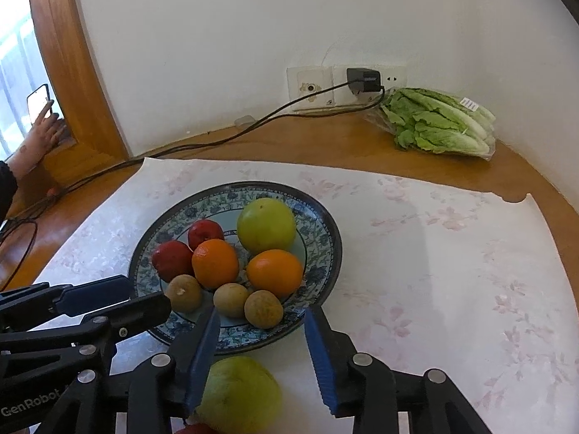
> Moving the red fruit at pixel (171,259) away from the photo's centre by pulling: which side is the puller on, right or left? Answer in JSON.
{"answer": "left"}
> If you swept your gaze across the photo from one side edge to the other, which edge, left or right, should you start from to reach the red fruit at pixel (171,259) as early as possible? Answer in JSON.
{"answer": "left"}
